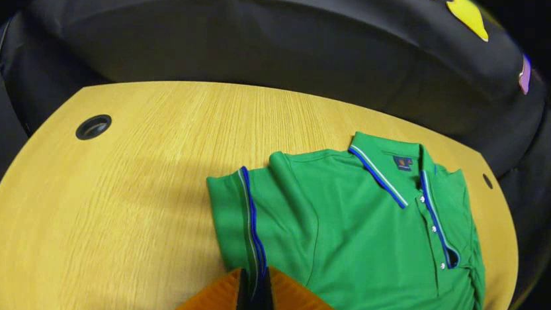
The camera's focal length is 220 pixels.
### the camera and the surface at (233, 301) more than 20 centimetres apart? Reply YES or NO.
NO.

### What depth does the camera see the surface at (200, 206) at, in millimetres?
I'd estimate 151 millimetres.

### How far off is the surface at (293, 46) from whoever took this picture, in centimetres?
The surface at (293, 46) sits about 27.4 centimetres away.

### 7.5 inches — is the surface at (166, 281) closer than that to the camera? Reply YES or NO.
YES.

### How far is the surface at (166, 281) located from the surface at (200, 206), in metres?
I'd say 0.070 metres.

